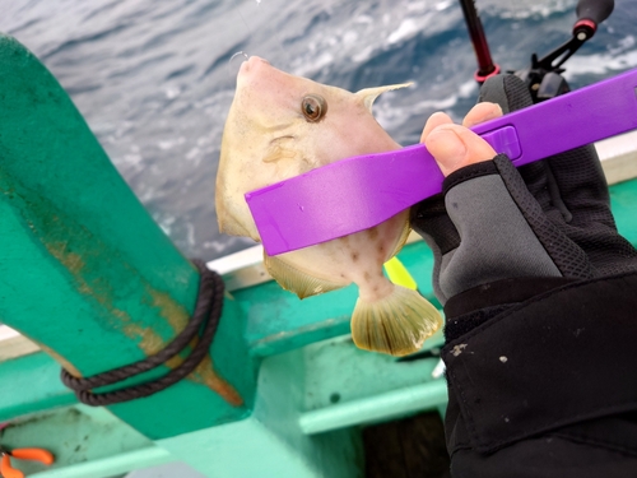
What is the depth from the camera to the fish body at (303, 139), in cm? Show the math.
Opposite edges: (253, 56), (416, 350)
True span across the line of sight ~ 18.6 cm
Span in pixels = sqrt((416 - 253)**2 + (350 - 56)**2) = 336 px
Focal length ~ 490 px
Distance from the camera = focal length * true span / span in pixels = 490 * 18.6 / 336 = 27.1 cm
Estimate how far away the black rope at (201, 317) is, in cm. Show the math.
Opposite edges: (81, 402), (223, 284)
True span across the line of sight ~ 12.5 cm
Span in pixels = sqrt((223 - 81)**2 + (402 - 284)**2) = 185 px
Distance from the camera = focal length * true span / span in pixels = 490 * 12.5 / 185 = 33.1 cm
